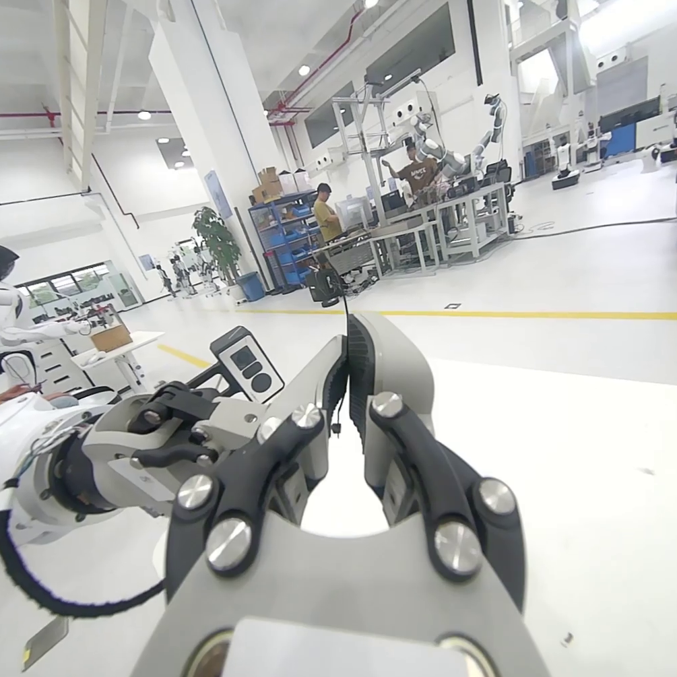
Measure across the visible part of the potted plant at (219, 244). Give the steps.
True span ≈ 131.9 cm
Endpoints: (199, 209), (238, 275)
Span in the image = √((238 − 199)² + (275 − 209)²) = 77 px
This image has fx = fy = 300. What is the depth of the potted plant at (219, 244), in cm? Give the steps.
Depth = focal length × true span ÷ span in the image = 300 × 131.9 ÷ 77 = 513.9 cm
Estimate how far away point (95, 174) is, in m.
5.998
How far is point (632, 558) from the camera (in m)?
0.273
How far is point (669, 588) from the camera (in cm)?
24.7
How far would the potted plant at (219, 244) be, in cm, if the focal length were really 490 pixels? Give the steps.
Depth = focal length × true span ÷ span in the image = 490 × 131.9 ÷ 77 = 839.4 cm
